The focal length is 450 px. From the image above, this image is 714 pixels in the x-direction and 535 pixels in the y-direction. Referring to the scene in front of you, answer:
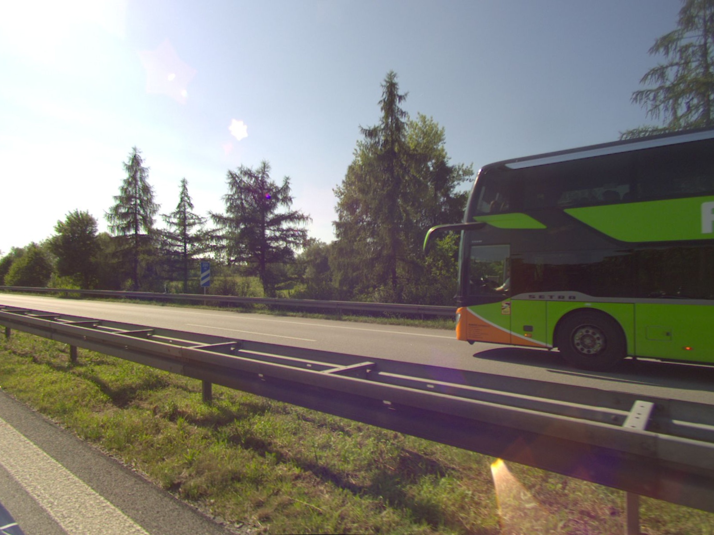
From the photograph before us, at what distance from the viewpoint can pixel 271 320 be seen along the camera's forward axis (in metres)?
17.7

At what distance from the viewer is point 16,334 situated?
34.1 feet

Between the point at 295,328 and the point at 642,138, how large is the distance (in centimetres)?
1035

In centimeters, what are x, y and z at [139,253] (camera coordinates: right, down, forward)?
(-1668, -106, 3294)

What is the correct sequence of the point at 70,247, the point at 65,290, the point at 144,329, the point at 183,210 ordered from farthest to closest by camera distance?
1. the point at 65,290
2. the point at 70,247
3. the point at 183,210
4. the point at 144,329

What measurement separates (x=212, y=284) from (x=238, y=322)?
1146 centimetres

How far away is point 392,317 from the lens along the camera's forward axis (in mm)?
20318

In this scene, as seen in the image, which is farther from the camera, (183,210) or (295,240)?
(183,210)

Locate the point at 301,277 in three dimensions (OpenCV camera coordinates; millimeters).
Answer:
(-3448, 627, 27527)

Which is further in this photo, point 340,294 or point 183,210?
point 183,210

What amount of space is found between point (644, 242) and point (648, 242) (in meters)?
0.06

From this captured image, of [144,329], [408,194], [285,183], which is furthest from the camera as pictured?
[285,183]

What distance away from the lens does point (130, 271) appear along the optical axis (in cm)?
3841

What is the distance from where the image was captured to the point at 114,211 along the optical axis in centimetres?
3614

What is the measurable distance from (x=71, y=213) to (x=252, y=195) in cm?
2552

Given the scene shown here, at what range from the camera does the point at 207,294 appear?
30533 mm

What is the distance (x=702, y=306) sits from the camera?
7151mm

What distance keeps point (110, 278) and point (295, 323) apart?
103ft

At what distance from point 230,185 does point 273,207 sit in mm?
2897

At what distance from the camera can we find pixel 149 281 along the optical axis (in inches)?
1399

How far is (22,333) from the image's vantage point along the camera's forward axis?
1068 cm

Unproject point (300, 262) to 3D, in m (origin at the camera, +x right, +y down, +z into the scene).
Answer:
(-3.62, -0.30, 28.40)

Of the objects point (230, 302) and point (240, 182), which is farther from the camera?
point (240, 182)
